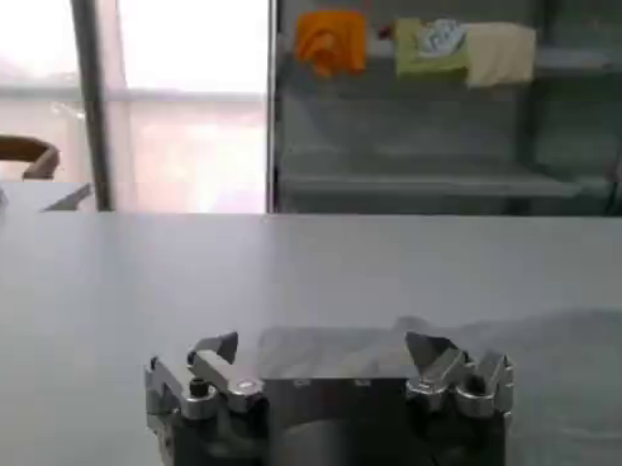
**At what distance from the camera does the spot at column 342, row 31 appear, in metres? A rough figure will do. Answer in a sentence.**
The distance from the camera to the spot at column 342, row 31 is 1.05 metres.

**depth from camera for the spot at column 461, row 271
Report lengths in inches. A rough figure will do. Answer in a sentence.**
The spot at column 461, row 271 is at a depth of 18 inches.

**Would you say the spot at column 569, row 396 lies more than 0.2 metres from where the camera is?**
Yes

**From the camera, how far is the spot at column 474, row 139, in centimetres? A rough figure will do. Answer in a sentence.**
The spot at column 474, row 139 is at a depth of 156 centimetres.

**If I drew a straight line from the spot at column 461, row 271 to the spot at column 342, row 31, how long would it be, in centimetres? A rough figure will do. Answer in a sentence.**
The vector from the spot at column 461, row 271 to the spot at column 342, row 31 has a length of 81 centimetres.

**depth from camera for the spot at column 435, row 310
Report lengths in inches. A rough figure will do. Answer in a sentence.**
The spot at column 435, row 310 lies at roughly 15 inches from the camera.

